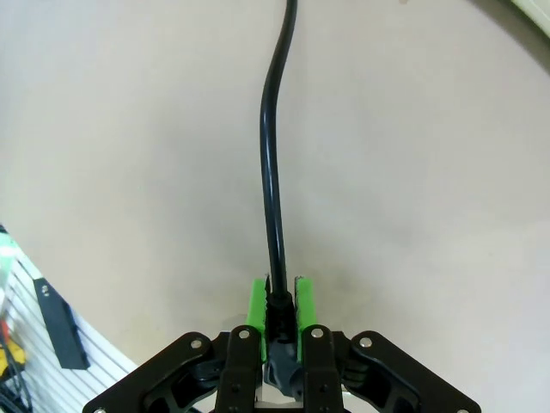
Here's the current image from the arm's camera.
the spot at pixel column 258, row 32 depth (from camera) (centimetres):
19.1
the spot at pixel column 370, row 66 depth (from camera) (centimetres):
18.6
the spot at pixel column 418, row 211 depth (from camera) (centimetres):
18.9
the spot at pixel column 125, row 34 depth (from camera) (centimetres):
20.0
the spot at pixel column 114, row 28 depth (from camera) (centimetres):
20.0
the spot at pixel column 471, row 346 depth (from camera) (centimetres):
19.1
